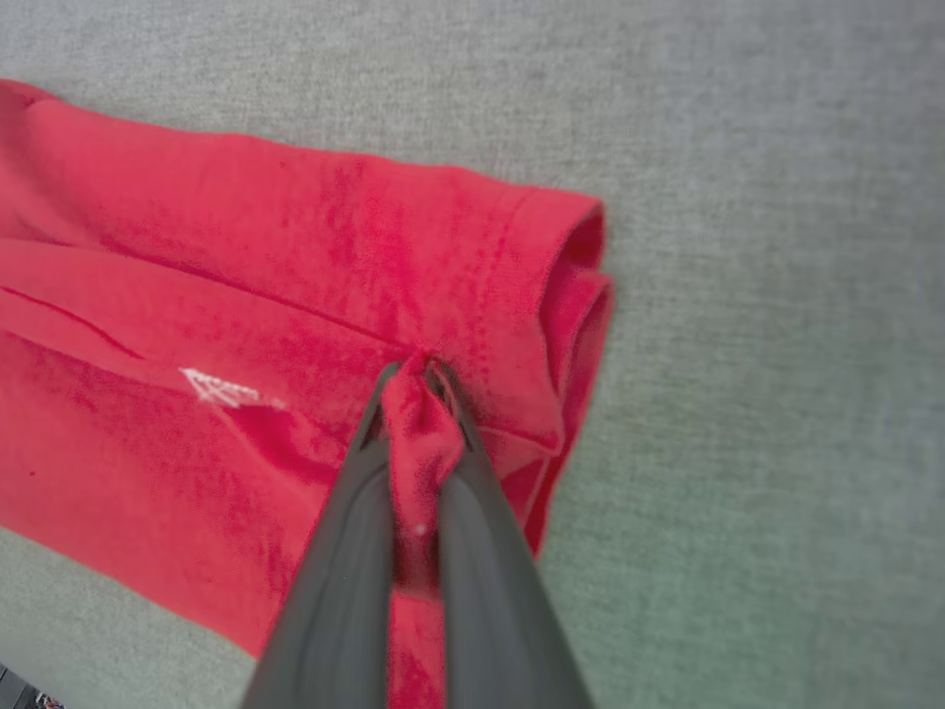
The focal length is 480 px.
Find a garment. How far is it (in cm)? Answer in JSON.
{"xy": [178, 296], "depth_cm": 12.3}
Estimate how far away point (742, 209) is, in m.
0.089
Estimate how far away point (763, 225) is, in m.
0.088
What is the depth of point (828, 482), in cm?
8.5
